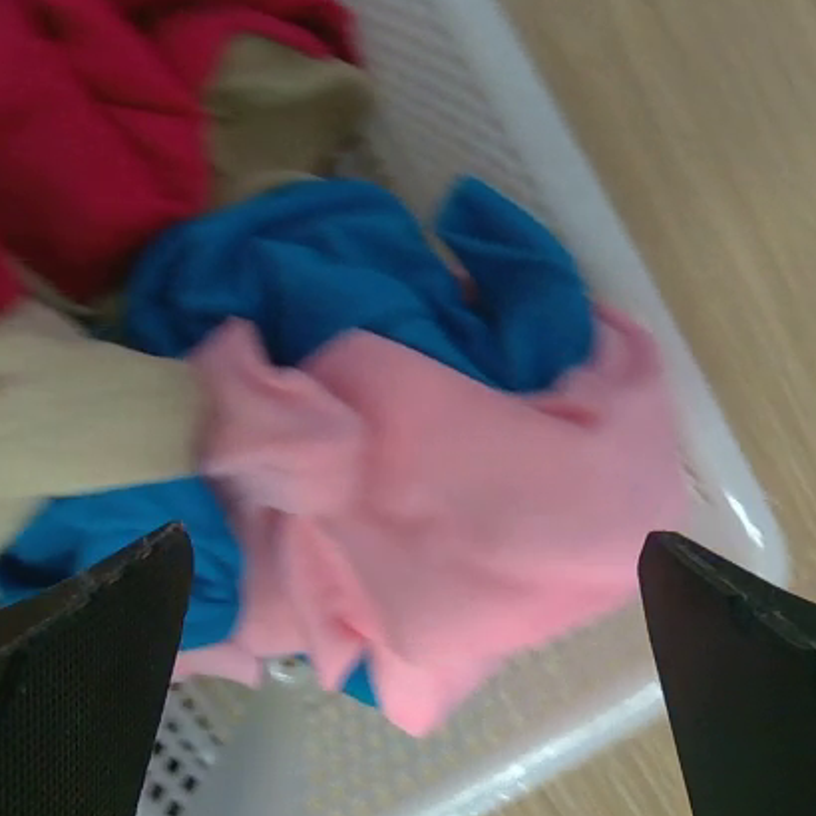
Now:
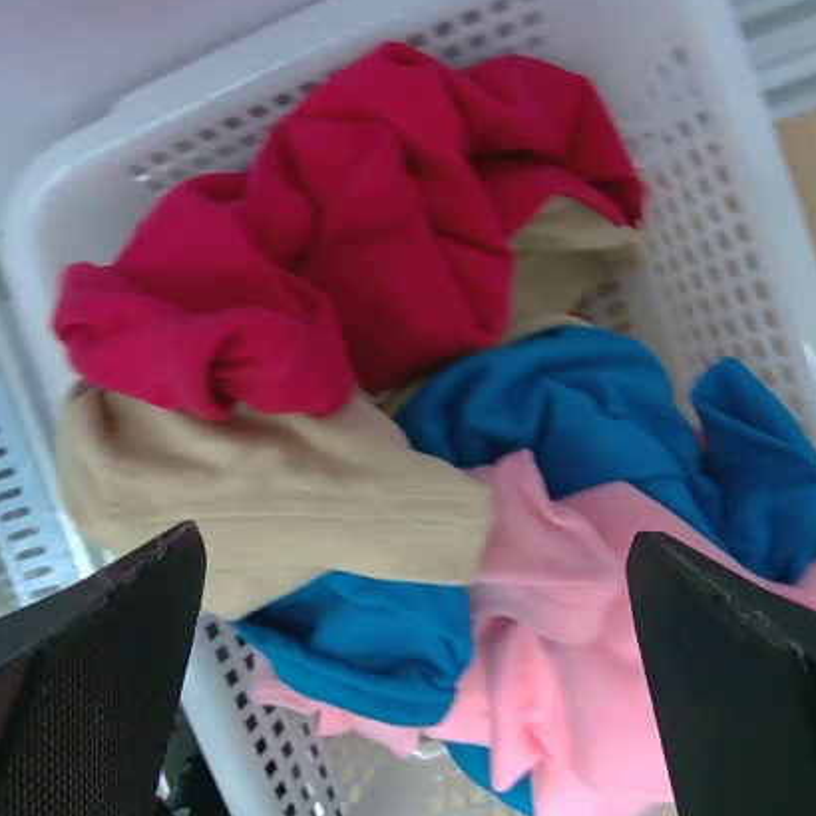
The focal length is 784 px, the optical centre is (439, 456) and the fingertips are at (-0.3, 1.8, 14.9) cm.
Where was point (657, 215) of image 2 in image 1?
[375, 44]
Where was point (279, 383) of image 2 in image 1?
out of view
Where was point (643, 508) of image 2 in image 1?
[385, 353]
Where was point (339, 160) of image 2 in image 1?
out of view
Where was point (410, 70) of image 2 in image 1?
out of view
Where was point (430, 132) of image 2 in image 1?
out of view
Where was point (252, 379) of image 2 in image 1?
out of view
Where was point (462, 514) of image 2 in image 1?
[157, 401]
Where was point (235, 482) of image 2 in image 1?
out of view
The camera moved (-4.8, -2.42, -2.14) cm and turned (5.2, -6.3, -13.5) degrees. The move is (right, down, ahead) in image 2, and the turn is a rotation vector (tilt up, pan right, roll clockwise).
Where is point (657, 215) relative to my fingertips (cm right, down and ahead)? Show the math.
In image 1: (375, 44)
Lens distortion: small
With the camera's turn undone = (375, 44) rotated by (-5.2, 6.3, 13.5) degrees = (547, 136)
Parallax in x = 547 - 657 = -110 px
Pixels from centre = 547 - 439 = 108 px
Depth = (focal length · move right - pixels from centre · move ahead) / parallax = (784 · (-4.8) - 108 · (-2.14)) / (-110) = (-3763.2 - (-231.12)) / (-110) = -3532.08 / (-110) = 32.1 cm
Right of the camera = (x - centre x) · depth / focal length = (657 - 439) · 32.1 / 784 = 8.9 cm
Down from the camera = (y - centre y) · depth / focal length = (215 - 456) · 32.1 / 784 = -9.9 cm
Offset = (right, down, depth) - fingertips = (8.9, -9.9, 32.1) - (-0.3, 1.8, 14.9) = (9.2, -11.7, 17.2) cm
Between the fingers? no
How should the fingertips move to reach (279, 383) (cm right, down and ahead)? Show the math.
In image 1: out of view, so can't triangulate
Depth by eye ≈ 19.2 cm
Right of the camera = (x - centre x) · depth / focal length = (279 - 439) · 19.2 / 784 = -3.9 cm
Down from the camera = (y - centre y) · depth / focal length = (383 - 456) · 19.2 / 784 = -1.8 cm
Offset = (right, down, depth) - fingertips = (-3.9, -1.8, 19.2) - (-0.3, 1.8, 14.9) = (-3.6, -3.6, 4.3) cm
Between the fingers? no
